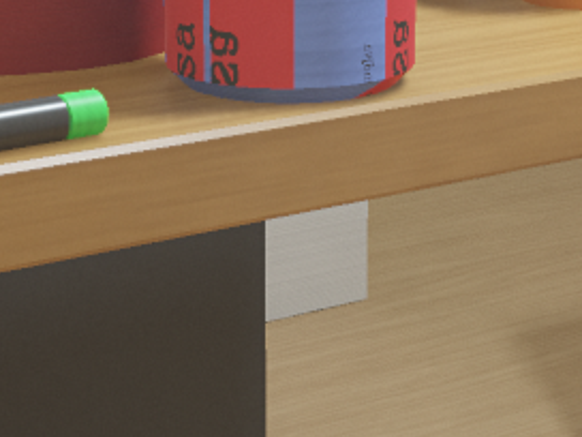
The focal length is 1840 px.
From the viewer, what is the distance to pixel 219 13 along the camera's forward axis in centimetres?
54.8

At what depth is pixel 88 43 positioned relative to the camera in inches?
23.67

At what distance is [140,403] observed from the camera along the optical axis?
4.912ft

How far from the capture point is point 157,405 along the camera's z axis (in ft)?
4.945
